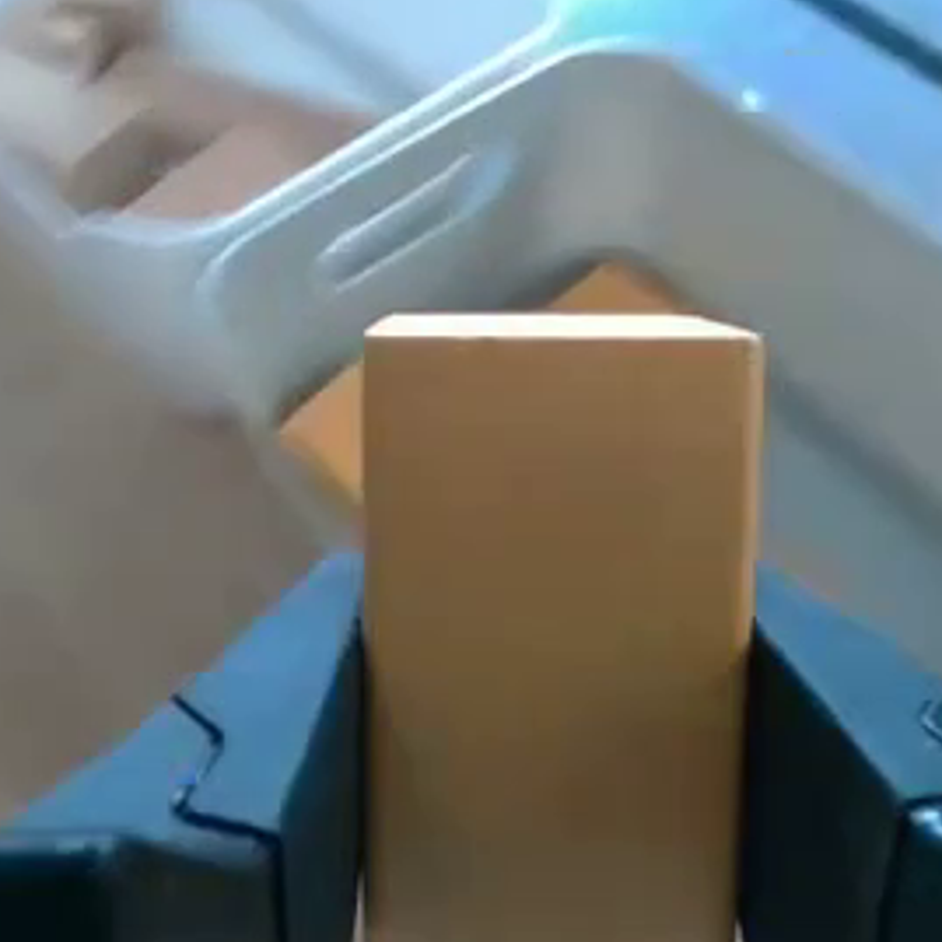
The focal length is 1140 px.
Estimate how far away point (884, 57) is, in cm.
174.1
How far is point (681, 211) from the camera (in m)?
0.30
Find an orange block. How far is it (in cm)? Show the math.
Pixel: (565, 492)
Edge pixels: (369, 674), (744, 674)
Size in pixels = 744 - 369 = 375 px
Physical size ~ 2.8 cm
Distance = focal length * physical size / size in pixels = 1140 * 2.8 / 375 = 8.5 cm
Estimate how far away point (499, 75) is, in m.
0.27
